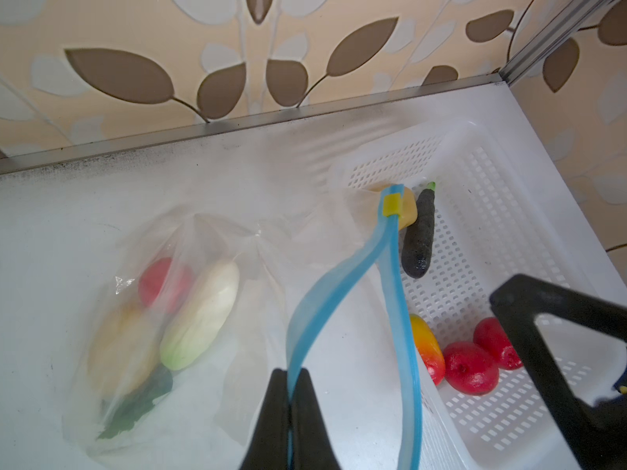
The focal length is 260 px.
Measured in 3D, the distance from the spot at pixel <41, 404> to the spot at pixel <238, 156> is 37 centimetres.
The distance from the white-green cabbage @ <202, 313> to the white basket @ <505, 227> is 43 centimetres.
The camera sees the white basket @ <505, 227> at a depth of 40 centimetres.
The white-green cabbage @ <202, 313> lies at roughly 28 centimetres from the camera.
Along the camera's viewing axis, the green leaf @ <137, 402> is 27 centimetres out.
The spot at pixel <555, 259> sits 37 centimetres from the camera.
